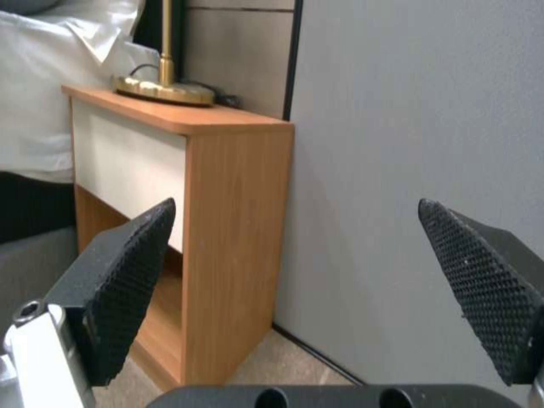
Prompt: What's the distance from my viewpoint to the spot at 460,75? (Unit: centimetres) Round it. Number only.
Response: 47

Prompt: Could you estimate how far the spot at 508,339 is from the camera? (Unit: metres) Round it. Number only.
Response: 0.08

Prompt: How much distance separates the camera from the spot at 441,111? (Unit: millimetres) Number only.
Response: 491

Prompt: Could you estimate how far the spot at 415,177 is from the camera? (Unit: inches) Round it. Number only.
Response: 21

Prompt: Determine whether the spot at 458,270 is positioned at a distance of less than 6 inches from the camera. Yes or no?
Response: Yes

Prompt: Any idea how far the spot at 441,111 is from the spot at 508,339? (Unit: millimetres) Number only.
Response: 505

